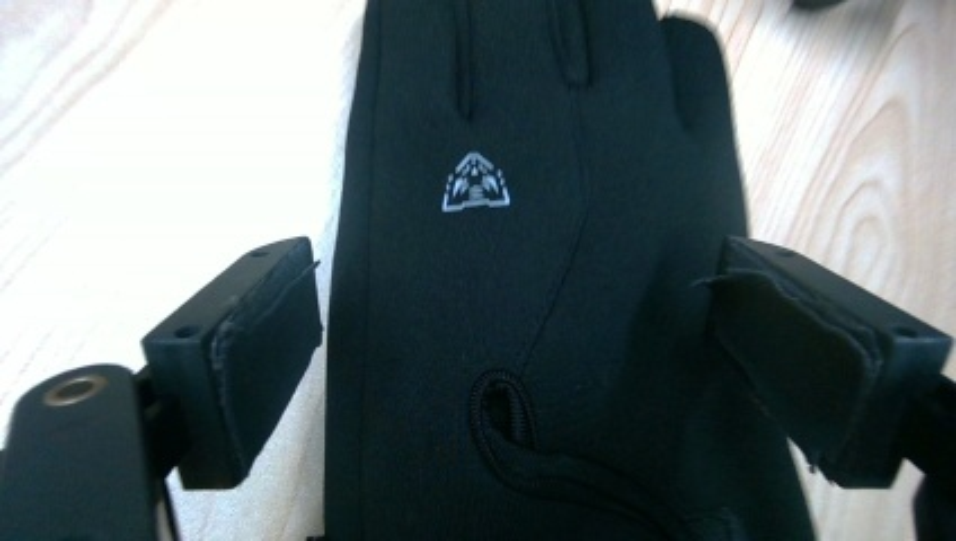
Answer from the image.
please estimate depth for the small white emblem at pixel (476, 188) approximately 4.9 inches
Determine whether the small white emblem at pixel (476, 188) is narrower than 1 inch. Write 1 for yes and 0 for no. 1
